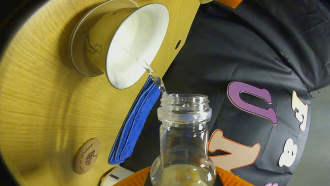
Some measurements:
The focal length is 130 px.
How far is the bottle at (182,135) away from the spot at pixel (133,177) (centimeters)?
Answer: about 7.4 cm
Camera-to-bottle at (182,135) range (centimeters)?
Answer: about 8.7 cm
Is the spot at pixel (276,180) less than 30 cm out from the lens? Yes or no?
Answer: no
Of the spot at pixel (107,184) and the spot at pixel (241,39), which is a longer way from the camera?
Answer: the spot at pixel (241,39)
